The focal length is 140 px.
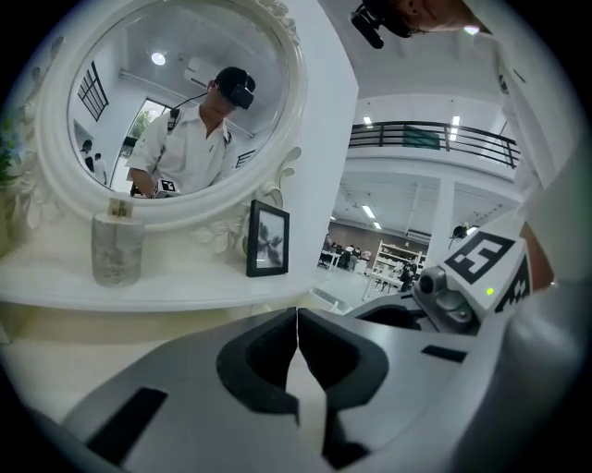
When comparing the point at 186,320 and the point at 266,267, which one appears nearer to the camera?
the point at 186,320

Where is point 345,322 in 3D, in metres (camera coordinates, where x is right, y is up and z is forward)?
(0.031, -0.052, 0.075)

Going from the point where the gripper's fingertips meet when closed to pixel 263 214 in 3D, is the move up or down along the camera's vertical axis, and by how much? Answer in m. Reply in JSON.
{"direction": "up", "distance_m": 0.104}

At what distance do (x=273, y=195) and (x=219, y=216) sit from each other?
140 mm

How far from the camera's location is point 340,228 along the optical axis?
18.027 feet

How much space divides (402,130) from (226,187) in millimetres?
3683

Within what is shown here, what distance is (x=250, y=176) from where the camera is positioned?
0.854 ft

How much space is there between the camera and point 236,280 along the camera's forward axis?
0.232 m

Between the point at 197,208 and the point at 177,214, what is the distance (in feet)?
0.114

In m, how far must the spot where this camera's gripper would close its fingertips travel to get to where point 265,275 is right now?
0.193

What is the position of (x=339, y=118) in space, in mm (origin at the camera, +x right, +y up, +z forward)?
(208, 569, 526)

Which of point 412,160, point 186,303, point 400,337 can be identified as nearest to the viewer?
point 400,337

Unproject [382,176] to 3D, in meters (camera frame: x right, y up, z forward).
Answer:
(1.726, 1.215, 2.367)

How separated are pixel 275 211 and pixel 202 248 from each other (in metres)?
0.178

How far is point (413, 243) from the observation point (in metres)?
4.233

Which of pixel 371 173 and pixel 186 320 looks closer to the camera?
pixel 186 320

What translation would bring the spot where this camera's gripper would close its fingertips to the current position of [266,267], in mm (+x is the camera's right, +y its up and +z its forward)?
(-68, -10, 182)

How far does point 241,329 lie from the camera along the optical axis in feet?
0.233

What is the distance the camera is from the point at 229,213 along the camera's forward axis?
263mm

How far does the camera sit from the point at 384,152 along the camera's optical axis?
6.736ft

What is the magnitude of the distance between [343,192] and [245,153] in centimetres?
410.4

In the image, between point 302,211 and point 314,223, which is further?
point 314,223

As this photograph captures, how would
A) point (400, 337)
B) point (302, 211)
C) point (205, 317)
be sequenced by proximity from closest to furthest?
point (400, 337)
point (205, 317)
point (302, 211)

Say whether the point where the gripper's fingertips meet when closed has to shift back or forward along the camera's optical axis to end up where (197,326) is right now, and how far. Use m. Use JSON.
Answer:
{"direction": "forward", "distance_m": 0.077}

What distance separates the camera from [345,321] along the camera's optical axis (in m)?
0.076

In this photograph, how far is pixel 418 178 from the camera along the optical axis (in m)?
1.917

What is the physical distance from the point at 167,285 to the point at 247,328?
158mm
